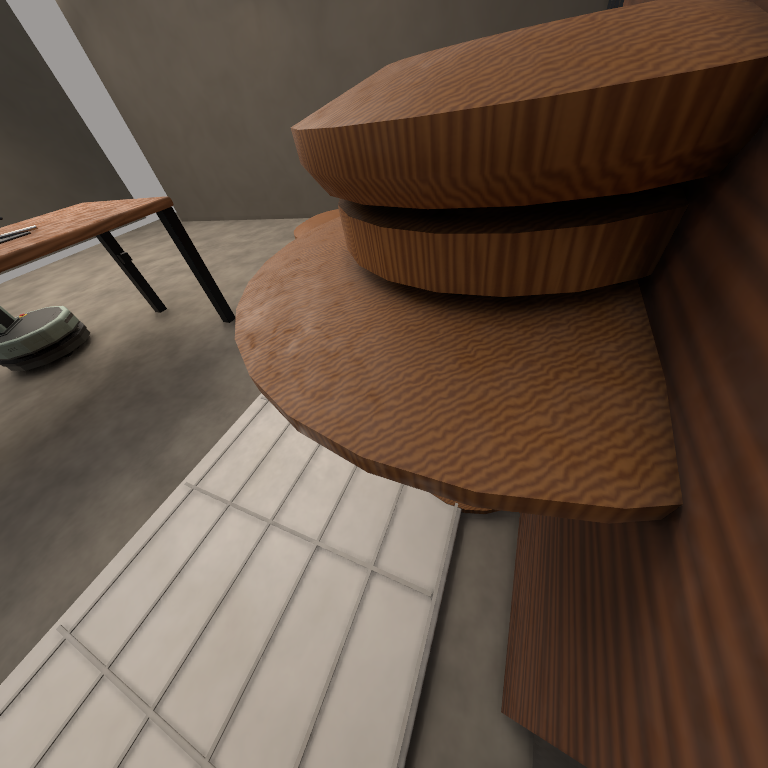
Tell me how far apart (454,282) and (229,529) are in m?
1.137

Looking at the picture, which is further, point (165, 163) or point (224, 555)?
point (165, 163)

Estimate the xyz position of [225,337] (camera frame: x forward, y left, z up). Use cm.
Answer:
(202.7, 110.2, 32.3)

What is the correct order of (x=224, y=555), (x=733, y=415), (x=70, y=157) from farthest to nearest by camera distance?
(x=70, y=157), (x=224, y=555), (x=733, y=415)

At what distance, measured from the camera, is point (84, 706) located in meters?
0.766

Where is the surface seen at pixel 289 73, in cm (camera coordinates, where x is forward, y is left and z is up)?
(287.1, 93.1, 305.9)

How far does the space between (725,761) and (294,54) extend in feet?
14.226

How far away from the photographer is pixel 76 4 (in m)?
3.160

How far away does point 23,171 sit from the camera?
4025 mm

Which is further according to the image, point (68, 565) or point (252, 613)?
point (68, 565)

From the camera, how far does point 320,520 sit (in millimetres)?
1023

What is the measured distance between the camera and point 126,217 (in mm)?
1483

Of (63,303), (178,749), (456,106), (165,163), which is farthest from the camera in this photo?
(165,163)

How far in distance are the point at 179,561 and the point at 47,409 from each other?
5.128ft

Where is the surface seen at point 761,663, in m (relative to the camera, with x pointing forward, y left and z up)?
(0.145, -0.187, -0.139)

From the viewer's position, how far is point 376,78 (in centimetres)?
34.6

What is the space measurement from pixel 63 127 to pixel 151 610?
22.588ft

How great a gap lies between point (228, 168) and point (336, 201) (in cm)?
158.4

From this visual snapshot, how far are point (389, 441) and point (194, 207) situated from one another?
5.809 metres

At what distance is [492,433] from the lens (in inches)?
10.78

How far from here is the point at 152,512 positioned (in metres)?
1.162

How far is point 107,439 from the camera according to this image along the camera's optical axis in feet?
4.870

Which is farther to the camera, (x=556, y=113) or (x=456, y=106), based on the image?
(x=456, y=106)
